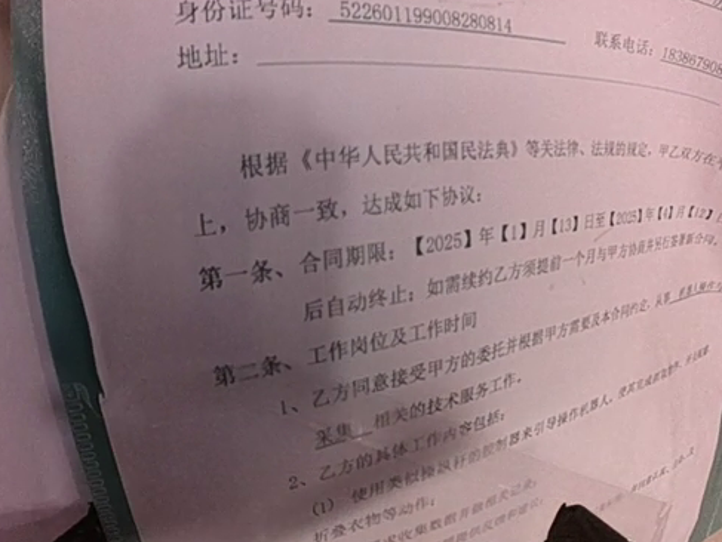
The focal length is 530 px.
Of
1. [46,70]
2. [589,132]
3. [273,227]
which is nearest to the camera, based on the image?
[46,70]

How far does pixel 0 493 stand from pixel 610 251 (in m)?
0.154

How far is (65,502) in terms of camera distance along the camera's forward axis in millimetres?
88

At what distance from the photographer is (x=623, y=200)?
0.126 meters

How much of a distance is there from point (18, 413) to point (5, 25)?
0.072 metres

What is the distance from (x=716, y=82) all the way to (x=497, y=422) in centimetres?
12.8

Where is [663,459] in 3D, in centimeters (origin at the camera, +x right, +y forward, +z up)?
(11.5, 16.7, -7.0)

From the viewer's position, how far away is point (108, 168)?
0.256 ft

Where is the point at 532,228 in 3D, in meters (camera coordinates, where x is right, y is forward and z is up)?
(0.039, 0.115, 0.010)

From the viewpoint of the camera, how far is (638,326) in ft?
0.460

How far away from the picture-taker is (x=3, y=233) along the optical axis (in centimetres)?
7.6

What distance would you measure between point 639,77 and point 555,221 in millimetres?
49

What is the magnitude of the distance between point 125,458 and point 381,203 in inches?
2.74

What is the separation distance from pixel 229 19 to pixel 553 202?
0.262ft

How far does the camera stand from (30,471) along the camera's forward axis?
0.278 feet

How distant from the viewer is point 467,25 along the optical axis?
9.7cm

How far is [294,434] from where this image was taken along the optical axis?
0.103 metres

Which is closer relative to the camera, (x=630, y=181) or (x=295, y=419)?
(x=295, y=419)

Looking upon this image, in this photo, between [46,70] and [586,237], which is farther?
[586,237]

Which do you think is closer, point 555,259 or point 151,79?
point 151,79

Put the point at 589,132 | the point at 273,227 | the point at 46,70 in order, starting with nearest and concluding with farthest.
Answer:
the point at 46,70 → the point at 273,227 → the point at 589,132

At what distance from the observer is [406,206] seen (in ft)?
0.330

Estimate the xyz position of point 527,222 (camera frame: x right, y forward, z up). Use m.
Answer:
(0.037, 0.114, 0.011)
